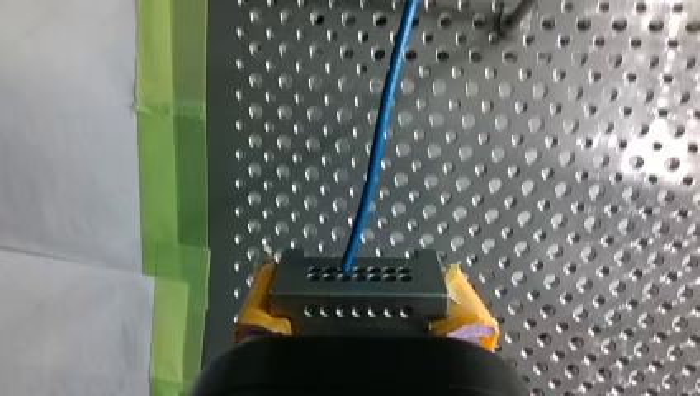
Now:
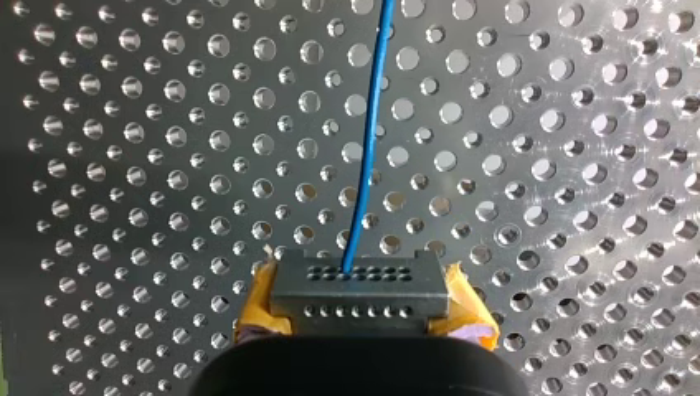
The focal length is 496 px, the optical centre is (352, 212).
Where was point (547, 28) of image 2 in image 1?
[577, 231]
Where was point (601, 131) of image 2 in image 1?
[616, 292]
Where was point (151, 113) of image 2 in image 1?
hidden
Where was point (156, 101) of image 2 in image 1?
hidden
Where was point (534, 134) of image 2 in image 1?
[572, 293]
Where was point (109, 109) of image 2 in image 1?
hidden
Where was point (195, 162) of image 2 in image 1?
hidden
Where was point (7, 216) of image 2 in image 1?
[213, 340]
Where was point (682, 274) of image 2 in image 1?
[674, 382]
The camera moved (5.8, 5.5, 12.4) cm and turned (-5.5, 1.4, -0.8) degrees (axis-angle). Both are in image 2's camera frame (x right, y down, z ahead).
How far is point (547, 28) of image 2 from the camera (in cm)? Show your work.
Same point in image 1: (577, 231)
Lens distortion: small
Without the rotation = (577, 231) rotated by (5.5, -1.4, 0.8) degrees = (563, 186)
Shift in y = 186 − 28 = 158 px
Pixels from centre = 186 − 212 = -26 px
Depth = (focal length × move down − pixels from centre × move ahead) ÷ shift = (496 × 5.5 − (-26) × 12.4) ÷ 158 = (2728 − (-322.4)) ÷ 158 = 3050.4 ÷ 158 = 19.3 cm
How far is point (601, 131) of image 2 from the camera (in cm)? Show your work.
Same point in image 1: (616, 292)
Lens distortion: small
Without the rotation = (616, 292) rotated by (5.5, -1.4, 0.8) degrees = (597, 247)
Shift in y = 247 − 131 = 116 px
Pixels from centre = 247 − 212 = 35 px
Depth = (focal length × move down − pixels from centre × move ahead) ÷ shift = (496 × 5.5 − 35 × 12.4) ÷ 116 = (2728 − 434) ÷ 116 = 2294 ÷ 116 = 19.8 cm
